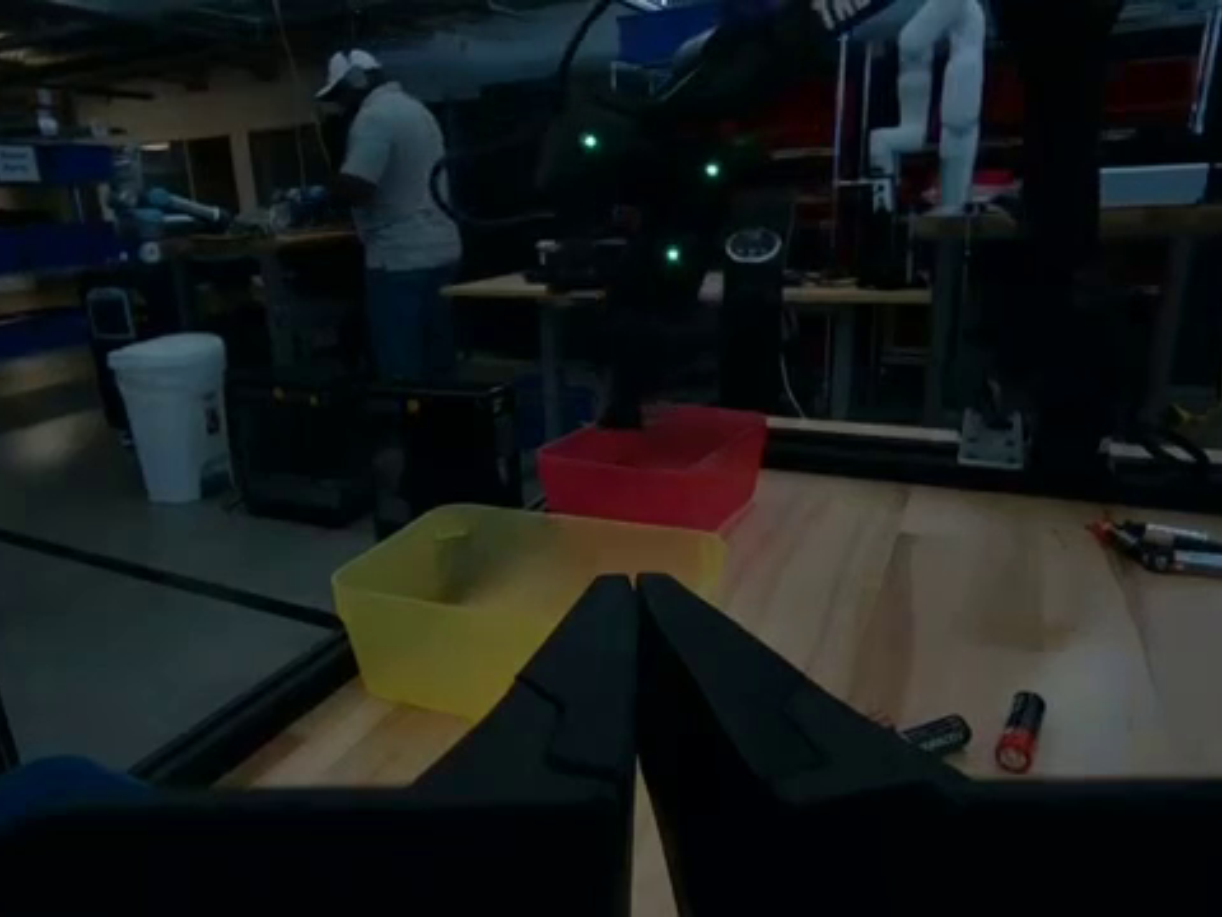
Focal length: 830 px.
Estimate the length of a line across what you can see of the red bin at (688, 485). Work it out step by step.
Physical size: about 17.8 cm
Edges: (541, 450), (756, 474)
Apparent size = sqrt((756 - 541)^2 + (474 - 450)^2) = 216 px
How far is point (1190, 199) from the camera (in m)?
2.206
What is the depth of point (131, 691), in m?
1.932
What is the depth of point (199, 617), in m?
2.272
